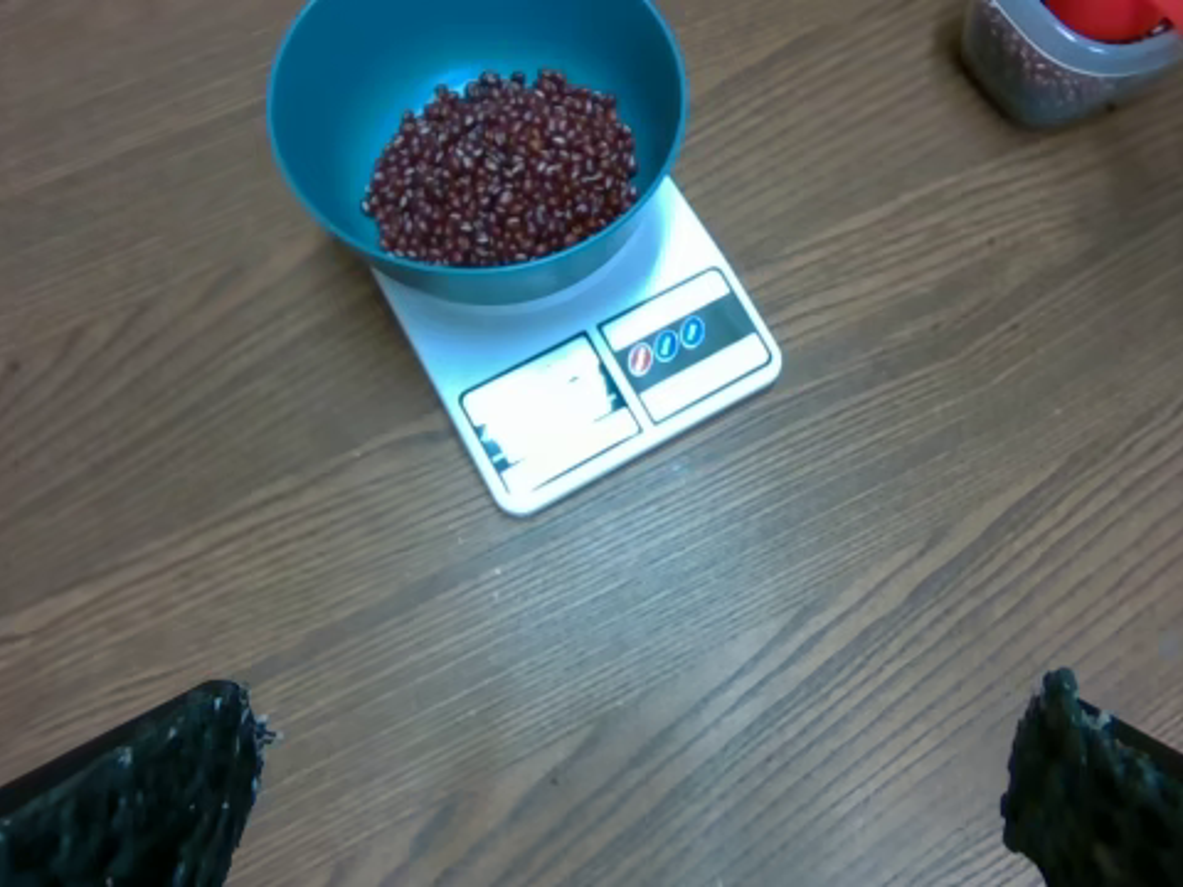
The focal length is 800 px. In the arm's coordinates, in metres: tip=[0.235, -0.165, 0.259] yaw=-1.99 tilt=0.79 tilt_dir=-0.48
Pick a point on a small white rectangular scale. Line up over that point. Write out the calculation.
Small white rectangular scale: at (577, 373)
Going straight down, the gripper lands at: (609, 720)
Error right in the image ≈ -0.018 m
Error up in the image ≈ 0.154 m
Image right, in the arm's axes = (cos(yaw), sin(yaw)) = (cos(-1.99), sin(-1.99)) = (-0.407, -0.913)
Image up, in the arm's axes = (-sin(yaw), cos(yaw)) = (0.913, -0.407)
Move = error right · image right + error up · image up = -0.018 · (-0.407, -0.913) + 0.154 · (0.913, -0.407) = (0.148, -0.046) m
Goal = tip + move = (0.235, -0.165) + (0.148, -0.046) = (0.383, -0.211) m
Length of the move = √(0.148² + (-0.046)²) = 0.155 m
Already lined up (within 0.02 m)? 0.155 ≥ 0.02, so no
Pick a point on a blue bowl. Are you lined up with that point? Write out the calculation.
Blue bowl: at (368, 50)
Going straight down, the gripper lands at: (609, 720)
Error right in the image ≈ -0.115 m
Error up in the image ≈ 0.284 m
Image right, in the arm's axes = (cos(yaw), sin(yaw)) = (cos(-1.99), sin(-1.99)) = (-0.407, -0.913)
Image up, in the arm's axes = (-sin(yaw), cos(yaw)) = (0.913, -0.407)
Move = error right · image right + error up · image up = -0.115 · (-0.407, -0.913) + 0.284 · (0.913, -0.407) = (0.306, -0.011) m
Goal = tip + move = (0.235, -0.165) + (0.306, -0.011) = (0.541, -0.176) m
Length of the move = √(0.306² + (-0.011)²) = 0.306 m
Lined up (within 0.02 m)? 0.306 ≥ 0.02, so no
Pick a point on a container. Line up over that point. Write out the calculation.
Container: at (1048, 72)
Going straight down, the gripper lands at: (609, 720)
Error right in the image ≈ 0.213 m
Error up in the image ≈ 0.308 m
Image right, in the arm's axes = (cos(yaw), sin(yaw)) = (cos(-1.99), sin(-1.99)) = (-0.407, -0.913)
Image up, in the arm's axes = (-sin(yaw), cos(yaw)) = (0.913, -0.407)
Move = error right · image right + error up · image up = 0.213 · (-0.407, -0.913) + 0.308 · (0.913, -0.407) = (0.195, -0.320) m
Goal = tip + move = (0.235, -0.165) + (0.195, -0.320) = (0.430, -0.485) m
Length of the move = √(0.195² + (-0.320)²) = 0.375 m
Already lined up (within 0.02 m)? 0.375 ≥ 0.02, so no
